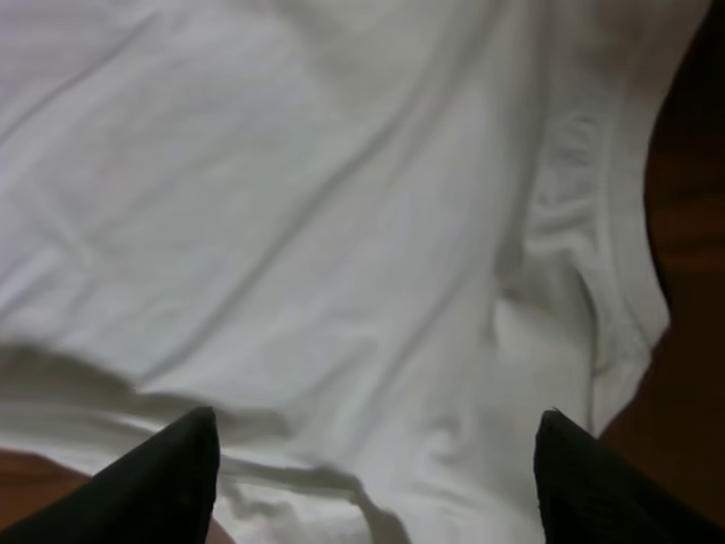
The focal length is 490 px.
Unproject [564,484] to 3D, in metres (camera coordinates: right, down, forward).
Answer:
(0.034, 0.036, 0.081)

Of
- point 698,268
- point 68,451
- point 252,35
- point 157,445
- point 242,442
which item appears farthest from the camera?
point 68,451

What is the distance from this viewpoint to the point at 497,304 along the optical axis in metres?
0.239

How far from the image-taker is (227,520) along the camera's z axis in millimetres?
275

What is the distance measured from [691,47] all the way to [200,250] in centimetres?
25.8

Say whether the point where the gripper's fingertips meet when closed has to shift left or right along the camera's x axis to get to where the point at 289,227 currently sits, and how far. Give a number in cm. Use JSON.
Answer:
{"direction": "left", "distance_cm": 4.1}

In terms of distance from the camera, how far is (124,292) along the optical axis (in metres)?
0.291

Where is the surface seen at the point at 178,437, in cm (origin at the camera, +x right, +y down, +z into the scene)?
(-2.9, 2.7, 7.9)

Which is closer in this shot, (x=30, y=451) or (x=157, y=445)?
(x=157, y=445)

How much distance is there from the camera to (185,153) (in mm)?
271

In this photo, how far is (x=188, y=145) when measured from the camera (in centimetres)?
27.0

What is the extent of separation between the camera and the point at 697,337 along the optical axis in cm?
21.9

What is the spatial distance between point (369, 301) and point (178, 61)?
165 mm

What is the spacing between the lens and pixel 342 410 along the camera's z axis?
266mm

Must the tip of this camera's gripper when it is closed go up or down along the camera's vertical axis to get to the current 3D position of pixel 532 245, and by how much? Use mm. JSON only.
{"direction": "up", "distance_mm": 47}

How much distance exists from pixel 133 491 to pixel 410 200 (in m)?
0.198

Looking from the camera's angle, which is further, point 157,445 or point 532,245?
point 532,245

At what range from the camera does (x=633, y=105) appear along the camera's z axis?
0.215 m

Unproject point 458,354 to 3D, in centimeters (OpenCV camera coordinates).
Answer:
(4.9, 4.2, 24.6)

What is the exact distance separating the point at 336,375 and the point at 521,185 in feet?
0.447

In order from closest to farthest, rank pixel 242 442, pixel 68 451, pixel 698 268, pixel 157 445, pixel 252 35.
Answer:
pixel 157 445
pixel 698 268
pixel 252 35
pixel 242 442
pixel 68 451

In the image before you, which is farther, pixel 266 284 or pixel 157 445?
pixel 266 284

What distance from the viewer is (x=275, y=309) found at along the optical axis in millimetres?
268

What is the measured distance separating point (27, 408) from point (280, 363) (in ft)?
0.582

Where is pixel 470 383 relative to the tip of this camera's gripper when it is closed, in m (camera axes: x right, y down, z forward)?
(0.052, 0.022, 0.152)

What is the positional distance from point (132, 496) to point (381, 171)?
7.94 inches

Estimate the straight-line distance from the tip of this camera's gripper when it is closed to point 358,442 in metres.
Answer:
0.180
